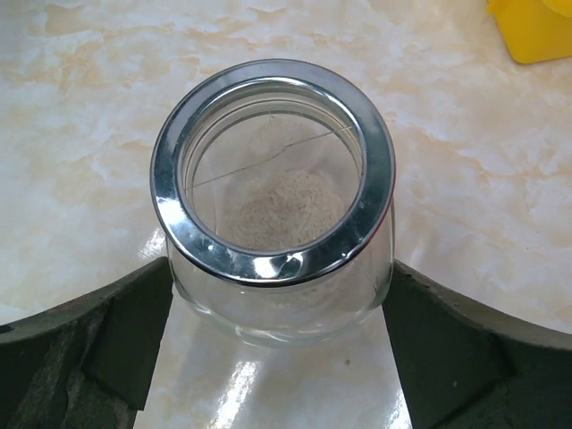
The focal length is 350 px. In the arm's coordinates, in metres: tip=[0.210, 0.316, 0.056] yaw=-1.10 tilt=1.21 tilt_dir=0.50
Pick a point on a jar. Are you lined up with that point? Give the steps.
Jar: at (313, 281)
Where the gripper would land if lowered straight down: (284, 281)
Offset right in the image: about 0.014 m
Offset up in the image: about -0.016 m
Image right, in the arm's axes = (cos(yaw), sin(yaw)) = (cos(-1.10), sin(-1.10)) = (0.454, -0.891)
Image up, in the arm's axes = (-sin(yaw), cos(yaw)) = (0.891, 0.454)
Move = offset right * image right + offset up * image up = 0.014 * (0.454, -0.891) + (-0.016) * (0.891, 0.454) = (-0.008, -0.020) m
New position = tip + move = (0.210, 0.316) + (-0.008, -0.020) = (0.202, 0.296) m
Length of the move = sqrt((-0.008)^2 + (-0.020)^2) = 0.022 m
Lined up (within 0.02 m)? 0.022 >= 0.02, so no
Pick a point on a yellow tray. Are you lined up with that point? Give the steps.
Yellow tray: at (534, 27)
Where the gripper would land if lowered straight down: (284, 281)
Offset right in the image: about 0.140 m
Offset up in the image: about 0.132 m
Image right, in the arm's axes = (cos(yaw), sin(yaw)) = (cos(-1.10), sin(-1.10)) = (0.454, -0.891)
Image up, in the arm's axes = (-sin(yaw), cos(yaw)) = (0.891, 0.454)
Move = offset right * image right + offset up * image up = 0.140 * (0.454, -0.891) + 0.132 * (0.891, 0.454) = (0.181, -0.065) m
New position = tip + move = (0.210, 0.316) + (0.181, -0.065) = (0.391, 0.251) m
Length of the move = sqrt(0.181^2 + (-0.065)^2) = 0.192 m
Lined up (within 0.02 m)? 0.192 >= 0.02, so no
